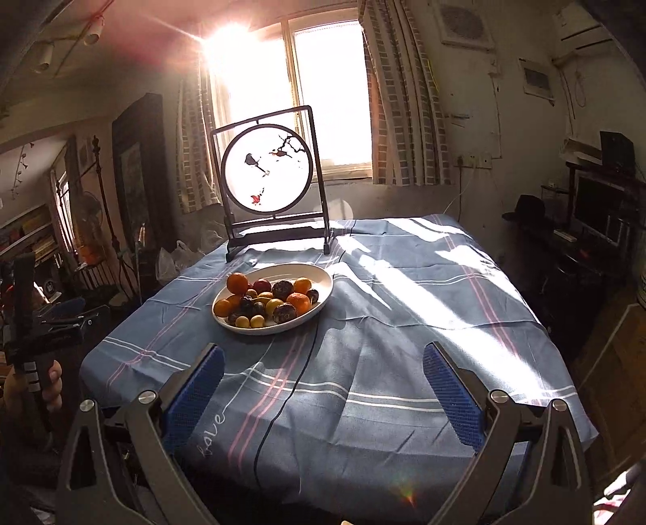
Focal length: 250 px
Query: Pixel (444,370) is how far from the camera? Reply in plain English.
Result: The estimated depth of pixel (444,370) from the camera is 9 centimetres.
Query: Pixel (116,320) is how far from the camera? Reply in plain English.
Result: The estimated depth of pixel (116,320) from the camera is 176 centimetres.
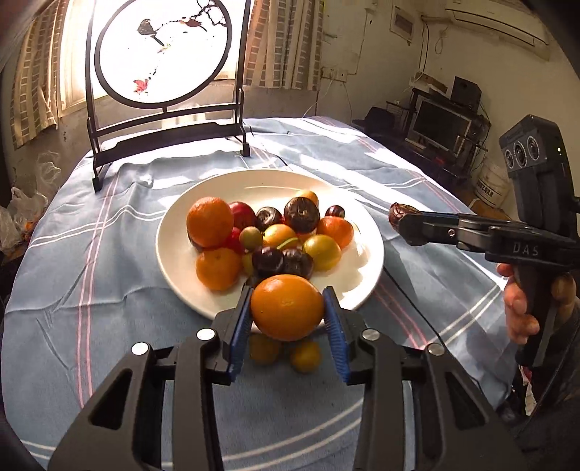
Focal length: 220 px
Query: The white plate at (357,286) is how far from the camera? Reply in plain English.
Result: The estimated depth of the white plate at (357,286) from the camera is 21 centimetres.
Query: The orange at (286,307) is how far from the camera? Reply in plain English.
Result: The estimated depth of the orange at (286,307) from the camera is 10 centimetres.
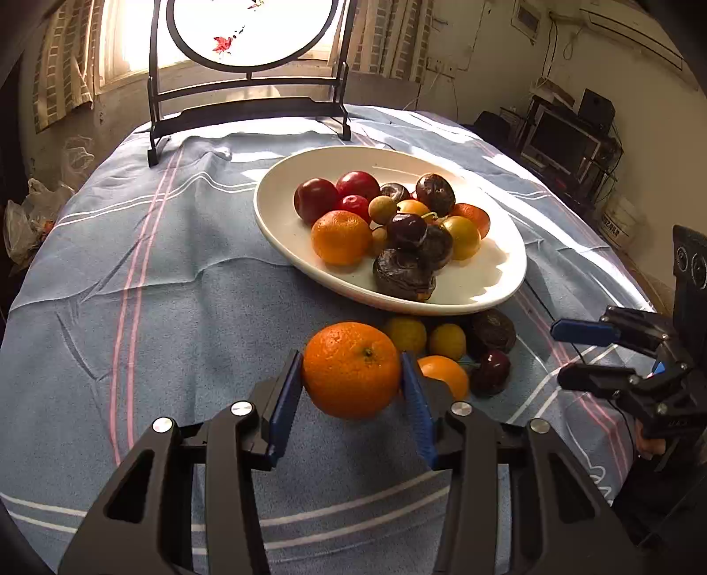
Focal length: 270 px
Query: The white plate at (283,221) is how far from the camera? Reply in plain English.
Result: The estimated depth of the white plate at (283,221) from the camera is 22 centimetres.
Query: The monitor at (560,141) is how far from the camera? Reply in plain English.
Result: The estimated depth of the monitor at (560,141) from the camera is 103 centimetres.
